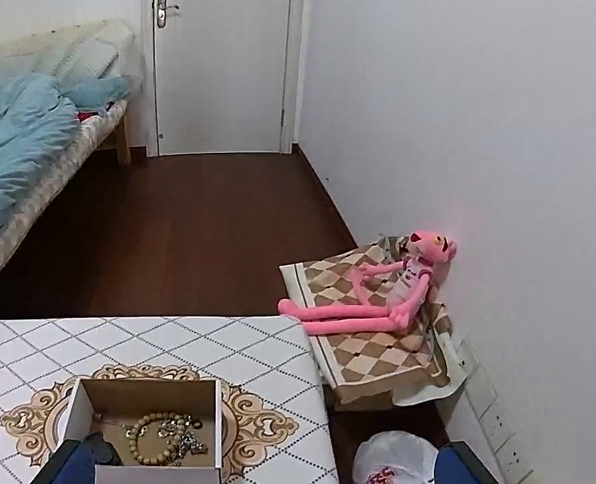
[request] The surface at (347,208) and the surface at (281,169): which one is nearer to the camera?
[reply] The surface at (347,208).
[request] The surface at (181,374) and the surface at (117,176): which one is nearer to the camera?
[reply] The surface at (181,374).
[request] The surface at (161,19) and the surface at (468,170): which one is nearer to the camera?
[reply] The surface at (468,170).
[request] Tell me the distance from the camera to the surface at (77,8). In feet, please.
[reply] 6.2 feet.
